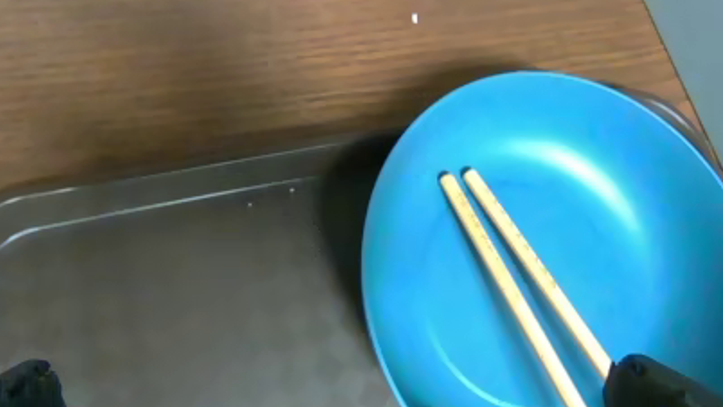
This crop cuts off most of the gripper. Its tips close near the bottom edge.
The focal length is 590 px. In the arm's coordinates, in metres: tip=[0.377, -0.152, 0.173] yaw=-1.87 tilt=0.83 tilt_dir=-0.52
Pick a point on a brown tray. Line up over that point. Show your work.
Brown tray: at (171, 280)
Going straight down, the gripper lands at: (232, 391)
Gap right in the image ≈ -0.030 m
Gap up in the image ≈ 0.047 m
Image right, in the arm's axes = (cos(yaw), sin(yaw)) = (cos(-1.87), sin(-1.87)) = (-0.295, -0.956)
Image up, in the arm's axes = (-sin(yaw), cos(yaw)) = (0.956, -0.295)
Move = gap right × image right + gap up × image up = -0.030 × (-0.295, -0.956) + 0.047 × (0.956, -0.295) = (0.054, 0.015) m
New position = tip + move = (0.377, -0.152) + (0.054, 0.015) = (0.431, -0.137) m
Distance to move = √(0.054² + 0.015²) = 0.056 m
Lined up before the move (within 0.02 m)? 0.056 ≥ 0.02, so no
